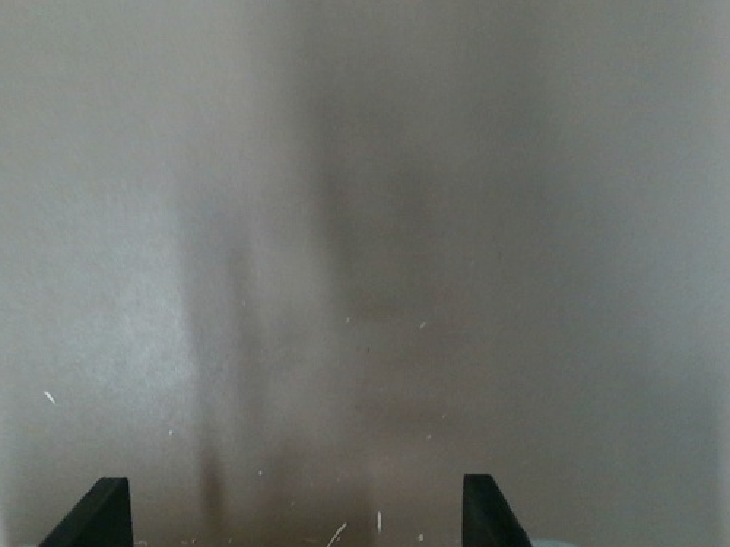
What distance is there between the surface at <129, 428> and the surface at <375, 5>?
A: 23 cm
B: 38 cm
A: 23 cm
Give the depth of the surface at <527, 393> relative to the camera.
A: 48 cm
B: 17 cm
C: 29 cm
C: 29 cm
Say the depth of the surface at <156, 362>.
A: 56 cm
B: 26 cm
B: 26 cm
